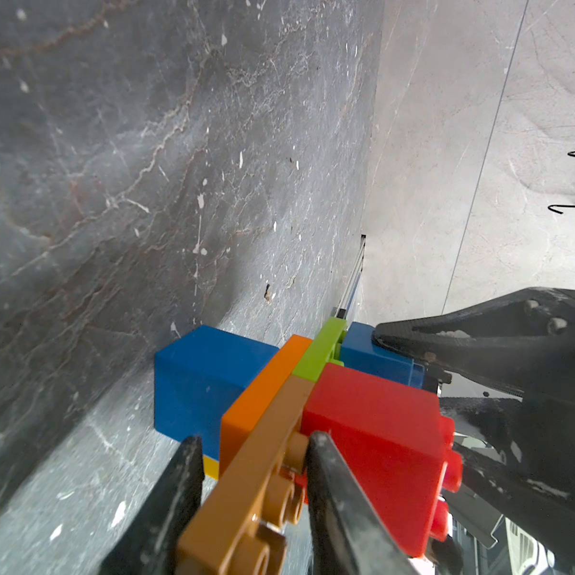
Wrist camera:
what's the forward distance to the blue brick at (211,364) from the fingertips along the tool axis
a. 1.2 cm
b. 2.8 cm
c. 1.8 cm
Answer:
b
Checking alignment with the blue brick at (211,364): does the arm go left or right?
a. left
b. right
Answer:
a
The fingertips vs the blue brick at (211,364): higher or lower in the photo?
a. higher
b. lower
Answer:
b
